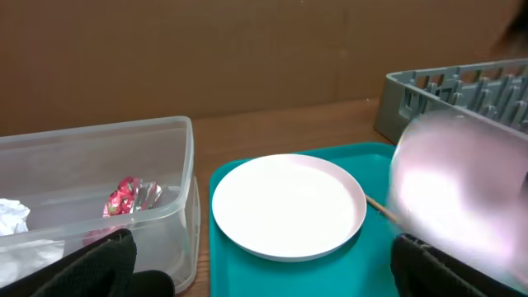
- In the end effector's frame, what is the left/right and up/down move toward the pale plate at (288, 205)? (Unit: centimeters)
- Right by 3 centimeters; down by 14 centimeters
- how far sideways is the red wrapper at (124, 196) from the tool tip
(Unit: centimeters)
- Left by 17 centimeters
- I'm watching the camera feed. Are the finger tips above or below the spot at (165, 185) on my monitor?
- Below
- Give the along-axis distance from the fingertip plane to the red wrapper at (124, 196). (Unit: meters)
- 0.20 meters
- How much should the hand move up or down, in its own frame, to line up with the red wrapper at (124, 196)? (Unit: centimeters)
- Down by 13 centimeters
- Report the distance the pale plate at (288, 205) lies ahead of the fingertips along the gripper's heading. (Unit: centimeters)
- 20 centimeters
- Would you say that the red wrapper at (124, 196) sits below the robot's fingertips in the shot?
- No
